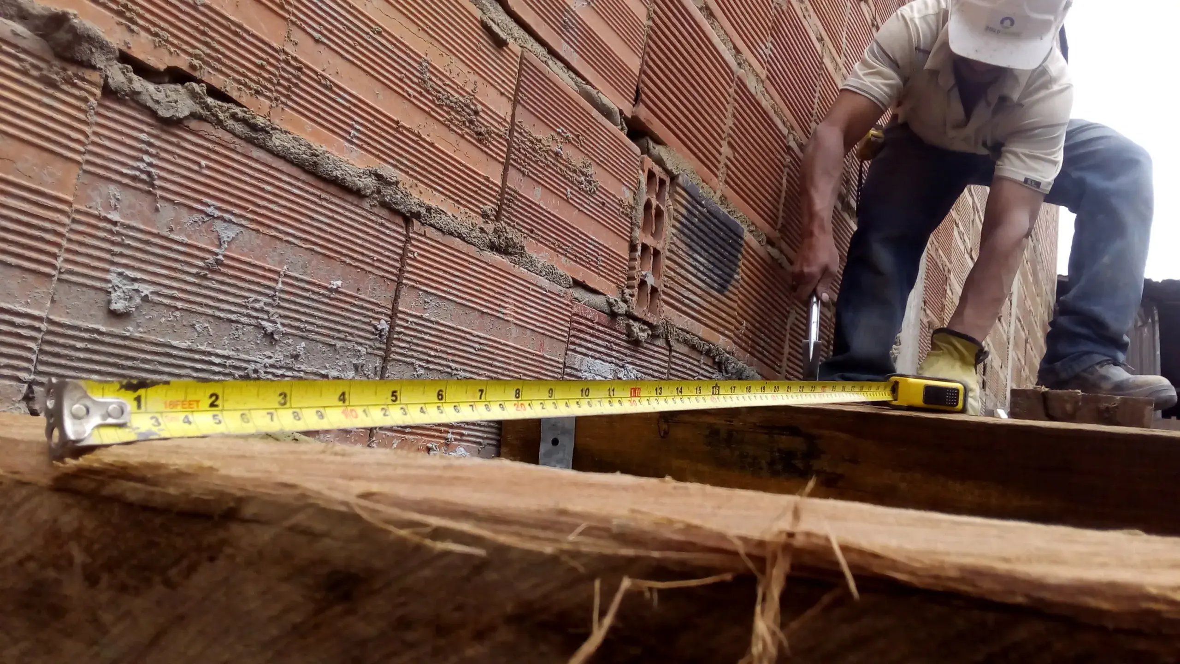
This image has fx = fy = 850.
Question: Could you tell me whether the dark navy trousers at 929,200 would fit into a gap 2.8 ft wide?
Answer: yes

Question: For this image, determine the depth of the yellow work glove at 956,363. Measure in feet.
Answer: 4.0

